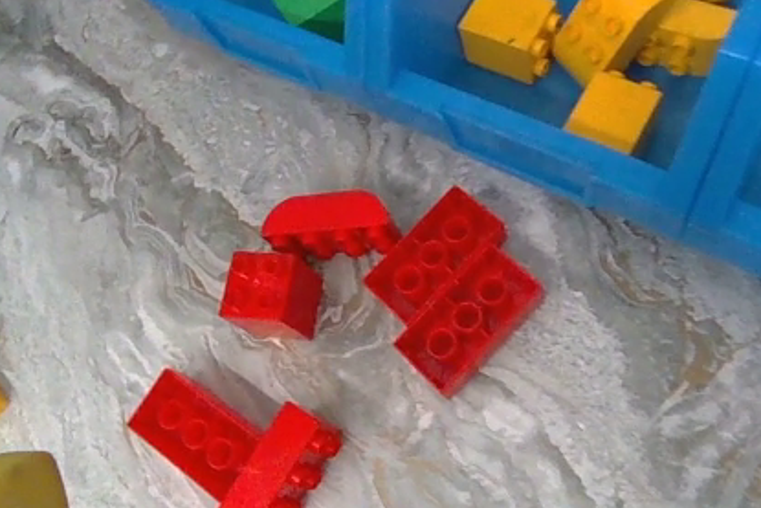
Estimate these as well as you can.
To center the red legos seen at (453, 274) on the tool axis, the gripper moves 19 millimetres right and 89 millimetres down.
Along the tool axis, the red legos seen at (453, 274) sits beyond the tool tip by 208 millimetres.
